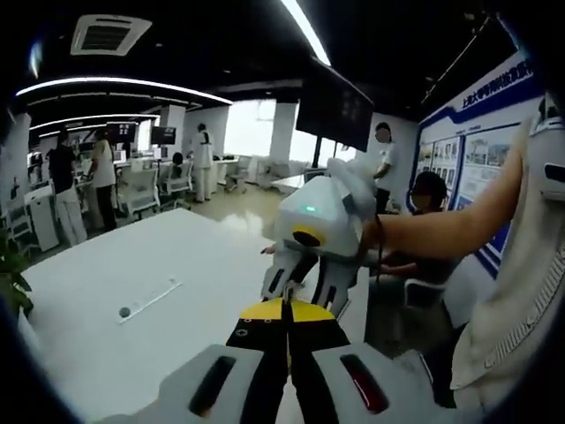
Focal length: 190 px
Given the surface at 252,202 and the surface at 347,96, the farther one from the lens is the surface at 252,202.
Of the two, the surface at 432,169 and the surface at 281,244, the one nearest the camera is the surface at 281,244.
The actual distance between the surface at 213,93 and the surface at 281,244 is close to 5.58 m.
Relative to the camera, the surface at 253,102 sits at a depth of 4.78 m.
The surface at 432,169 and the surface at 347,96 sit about 2.82 m from each other.
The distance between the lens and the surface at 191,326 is 0.37 m.
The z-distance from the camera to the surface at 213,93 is 4.17 m.
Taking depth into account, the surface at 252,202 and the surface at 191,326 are 3.62 m apart.
